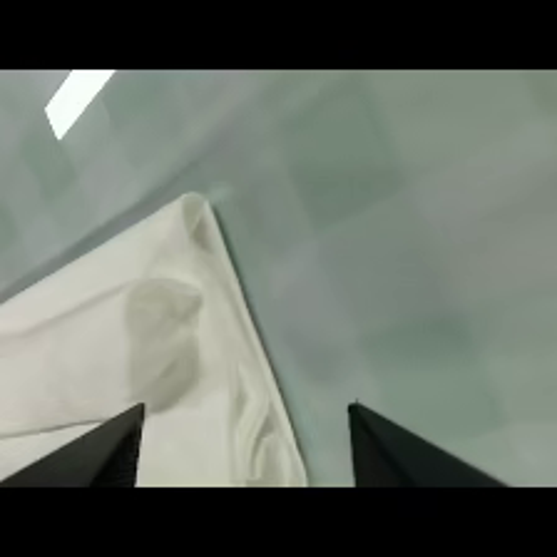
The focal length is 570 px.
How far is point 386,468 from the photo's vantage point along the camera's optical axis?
0.16m

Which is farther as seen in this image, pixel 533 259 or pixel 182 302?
pixel 182 302

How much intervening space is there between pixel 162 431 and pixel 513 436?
17.4cm

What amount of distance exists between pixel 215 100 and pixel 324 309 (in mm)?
87

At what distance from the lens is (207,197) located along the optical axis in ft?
0.74

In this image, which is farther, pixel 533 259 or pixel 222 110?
pixel 222 110

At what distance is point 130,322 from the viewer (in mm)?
286

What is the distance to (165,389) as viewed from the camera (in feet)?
0.92

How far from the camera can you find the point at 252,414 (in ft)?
0.80

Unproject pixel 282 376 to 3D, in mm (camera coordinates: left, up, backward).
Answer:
(-16, -26, -226)

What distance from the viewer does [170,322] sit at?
0.866ft

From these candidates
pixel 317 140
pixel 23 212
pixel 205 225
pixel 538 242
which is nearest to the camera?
pixel 538 242

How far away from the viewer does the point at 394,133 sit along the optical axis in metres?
0.17

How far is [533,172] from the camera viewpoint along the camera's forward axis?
148 mm

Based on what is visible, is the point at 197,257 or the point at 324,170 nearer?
the point at 324,170

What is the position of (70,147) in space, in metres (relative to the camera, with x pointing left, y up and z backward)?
(0.083, 0.079, -0.278)

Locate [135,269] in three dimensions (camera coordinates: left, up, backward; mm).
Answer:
(50, 19, -271)

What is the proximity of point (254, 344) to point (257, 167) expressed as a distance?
2.76 inches

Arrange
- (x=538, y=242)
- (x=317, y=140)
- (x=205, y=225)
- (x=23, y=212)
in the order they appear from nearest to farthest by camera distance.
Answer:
(x=538, y=242), (x=317, y=140), (x=205, y=225), (x=23, y=212)

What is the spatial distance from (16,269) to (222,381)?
6.80 inches

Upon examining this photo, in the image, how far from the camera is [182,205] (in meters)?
0.24

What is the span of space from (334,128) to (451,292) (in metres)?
0.06

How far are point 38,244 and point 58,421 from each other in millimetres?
117
